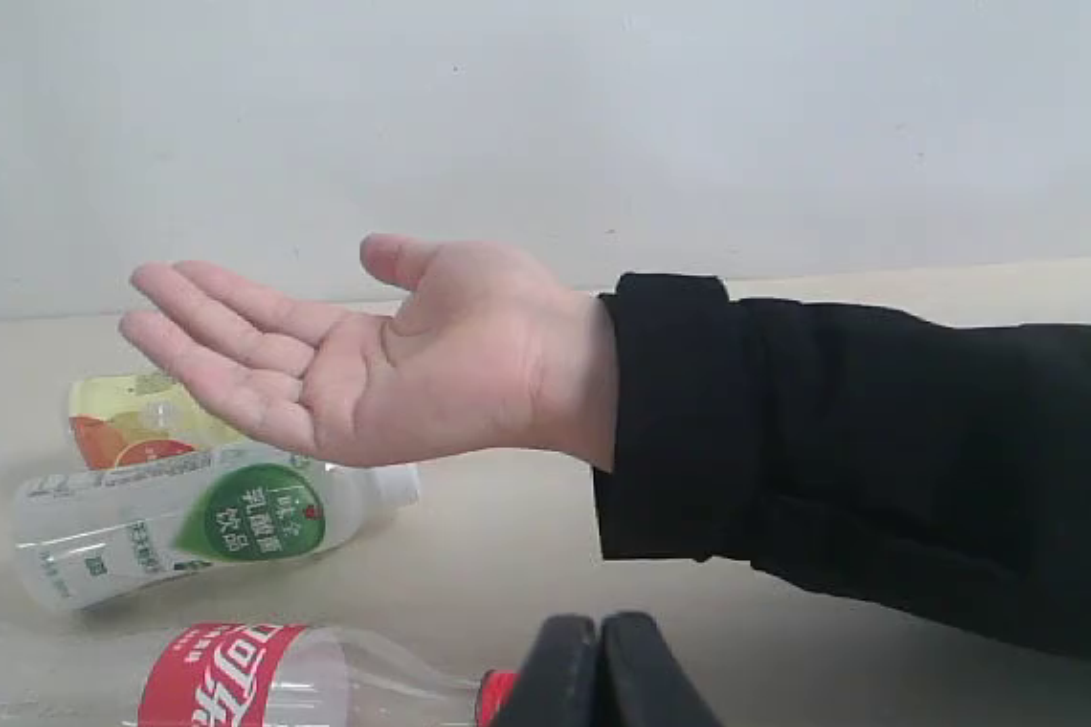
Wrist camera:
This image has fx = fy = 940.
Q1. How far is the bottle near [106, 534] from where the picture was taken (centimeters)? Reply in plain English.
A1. The bottle near [106, 534] appears at a camera distance of 41.4cm.

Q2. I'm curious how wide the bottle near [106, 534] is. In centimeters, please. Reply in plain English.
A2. The physical width of the bottle near [106, 534] comes out to 5.3cm.

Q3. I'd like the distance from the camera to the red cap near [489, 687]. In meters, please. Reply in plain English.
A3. The red cap near [489, 687] sits 0.315m from the camera.

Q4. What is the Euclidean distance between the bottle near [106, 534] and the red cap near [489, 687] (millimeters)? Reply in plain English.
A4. Straight-line distance, the bottle near [106, 534] to the red cap near [489, 687]: 207mm.

